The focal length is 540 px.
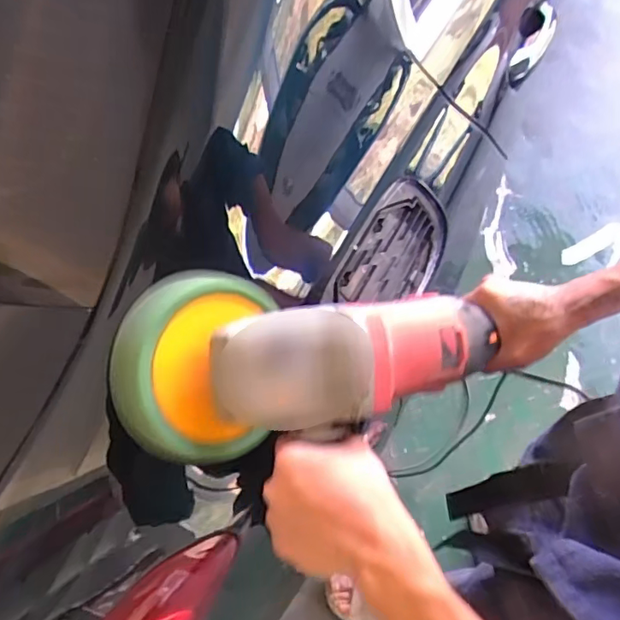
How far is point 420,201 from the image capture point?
2.220 ft

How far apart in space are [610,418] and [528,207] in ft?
5.29

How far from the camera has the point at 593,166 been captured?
5.870 feet

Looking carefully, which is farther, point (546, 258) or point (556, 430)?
point (546, 258)

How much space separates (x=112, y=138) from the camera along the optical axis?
0.45 meters

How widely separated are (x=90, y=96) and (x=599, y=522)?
455 mm

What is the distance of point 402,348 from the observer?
42.1cm

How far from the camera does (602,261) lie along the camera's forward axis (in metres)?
1.63

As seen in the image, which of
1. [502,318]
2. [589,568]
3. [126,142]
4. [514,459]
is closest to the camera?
[589,568]

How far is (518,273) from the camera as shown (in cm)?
160.5

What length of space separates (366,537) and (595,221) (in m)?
1.62

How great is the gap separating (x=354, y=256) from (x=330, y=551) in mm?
334

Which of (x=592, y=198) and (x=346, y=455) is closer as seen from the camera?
(x=346, y=455)

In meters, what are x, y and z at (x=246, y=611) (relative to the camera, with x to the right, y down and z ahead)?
(-0.069, 0.329, 0.601)

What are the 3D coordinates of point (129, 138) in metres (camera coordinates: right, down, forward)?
(-0.150, -0.142, 0.451)

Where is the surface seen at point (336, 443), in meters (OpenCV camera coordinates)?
(0.019, 0.096, 0.394)

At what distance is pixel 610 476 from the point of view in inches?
10.18

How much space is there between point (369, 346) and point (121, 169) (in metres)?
0.26

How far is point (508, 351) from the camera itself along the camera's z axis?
50.1 cm

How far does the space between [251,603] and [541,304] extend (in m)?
0.44

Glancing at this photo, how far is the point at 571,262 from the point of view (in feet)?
5.32

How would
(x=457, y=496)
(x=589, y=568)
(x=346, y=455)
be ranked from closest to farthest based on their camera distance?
(x=589, y=568) → (x=346, y=455) → (x=457, y=496)

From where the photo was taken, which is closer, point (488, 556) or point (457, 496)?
point (488, 556)
